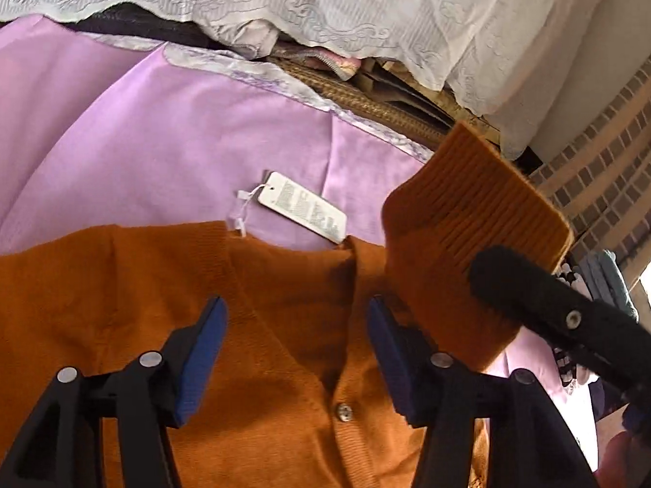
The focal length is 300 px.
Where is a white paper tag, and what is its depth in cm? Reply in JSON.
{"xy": [304, 206], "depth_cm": 27.5}
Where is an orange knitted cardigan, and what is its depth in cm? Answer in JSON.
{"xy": [280, 395], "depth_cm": 14.6}
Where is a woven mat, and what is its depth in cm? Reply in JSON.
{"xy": [372, 99], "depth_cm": 49.4}
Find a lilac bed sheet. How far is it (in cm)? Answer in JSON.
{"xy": [154, 143], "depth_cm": 23.5}
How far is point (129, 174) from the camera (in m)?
0.21
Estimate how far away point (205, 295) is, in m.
0.17
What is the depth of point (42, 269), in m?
0.12
